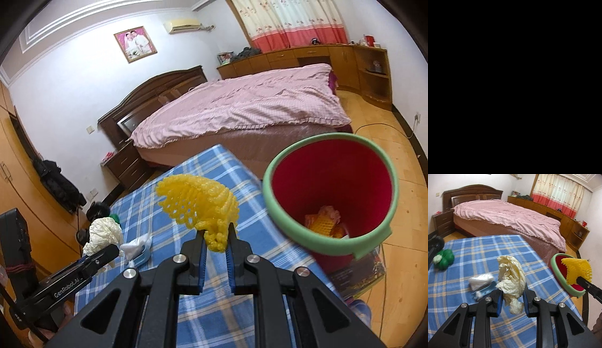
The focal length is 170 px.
In camera coordinates, the spot at (x=142, y=70) has a depth of 1.9 meters.
Of the spot at (x=222, y=82) and the red bin seen at (x=332, y=241), the more remote from the camera is the spot at (x=222, y=82).
Weighing the spot at (x=170, y=85) against the spot at (x=170, y=322) for camera distance, the nearer is the spot at (x=170, y=322).
The estimated distance from the spot at (x=147, y=143) to the red bin seen at (x=332, y=241) is 1.6 meters.
